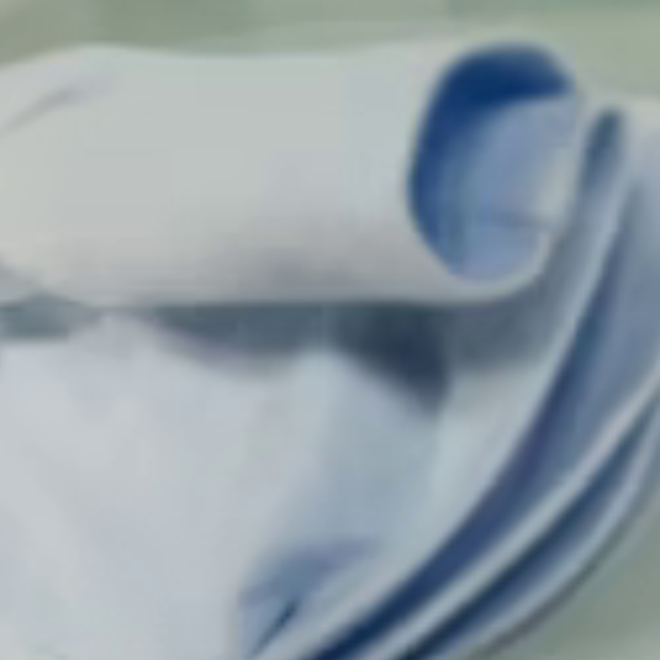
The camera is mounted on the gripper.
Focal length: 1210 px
**How much distance separates the camera from the spot at pixel x=134, y=44? A rough figure will do.**
26 centimeters

**How much distance separates the camera from the spot at pixel x=435, y=44? A rough figure will do.**
22 centimeters

**How much distance separates the camera from the spot at pixel x=456, y=2? A rough figure will do.**
21 centimeters

**How much distance separates the camera from the spot at pixel x=345, y=23? A rough figure will do.**
23 centimeters

**How much distance separates the camera from the spot at pixel x=81, y=18? A rough figure will do.**
26 centimeters

**How much distance separates the camera from the spot at pixel x=541, y=29? A rough figure will do.**
21 centimeters

**Guess how far the spot at pixel x=657, y=657 is from the lens. A rough figure will do.**
22 centimeters

